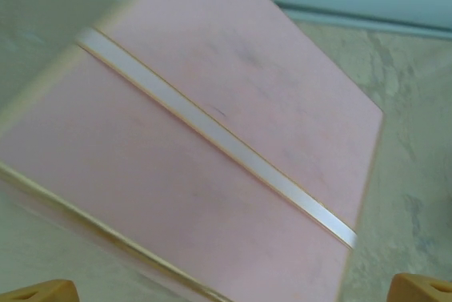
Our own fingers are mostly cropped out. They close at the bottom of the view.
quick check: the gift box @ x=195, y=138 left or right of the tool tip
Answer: left
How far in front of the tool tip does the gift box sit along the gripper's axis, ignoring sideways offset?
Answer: 1.7 inches
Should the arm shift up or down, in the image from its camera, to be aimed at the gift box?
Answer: up
